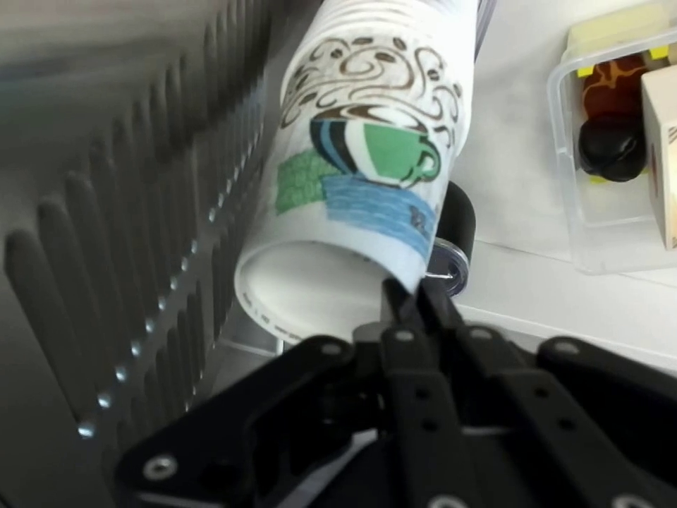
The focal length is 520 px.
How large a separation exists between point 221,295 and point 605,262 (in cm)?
32.5

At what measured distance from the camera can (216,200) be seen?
26.0cm

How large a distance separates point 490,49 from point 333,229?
35.6 centimetres

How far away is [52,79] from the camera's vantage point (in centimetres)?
11.1

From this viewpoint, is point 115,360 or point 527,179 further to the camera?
point 527,179

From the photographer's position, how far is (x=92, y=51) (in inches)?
4.85

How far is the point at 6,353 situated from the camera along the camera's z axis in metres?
0.12

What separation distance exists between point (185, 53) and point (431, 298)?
0.12 m

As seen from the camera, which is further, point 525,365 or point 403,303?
point 403,303

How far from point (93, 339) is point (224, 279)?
0.15 m

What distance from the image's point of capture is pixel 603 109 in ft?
1.46

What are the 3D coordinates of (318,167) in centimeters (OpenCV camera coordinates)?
(-0.7, -2.9, 17.1)

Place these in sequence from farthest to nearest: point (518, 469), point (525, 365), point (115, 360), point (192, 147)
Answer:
point (192, 147), point (115, 360), point (525, 365), point (518, 469)

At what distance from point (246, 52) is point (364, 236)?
0.13 meters

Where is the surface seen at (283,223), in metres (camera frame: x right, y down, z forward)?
(-0.018, -0.010, 0.165)

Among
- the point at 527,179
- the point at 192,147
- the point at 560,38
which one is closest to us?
the point at 192,147

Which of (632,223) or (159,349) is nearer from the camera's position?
(159,349)

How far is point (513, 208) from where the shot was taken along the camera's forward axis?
1.816 feet

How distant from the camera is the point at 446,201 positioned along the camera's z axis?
50.8 cm

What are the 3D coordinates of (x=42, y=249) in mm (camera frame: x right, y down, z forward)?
(-72, -1, 122)

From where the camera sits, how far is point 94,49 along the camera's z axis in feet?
0.41

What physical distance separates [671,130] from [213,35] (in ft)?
1.00

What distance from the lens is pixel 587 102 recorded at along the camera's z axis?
17.61 inches
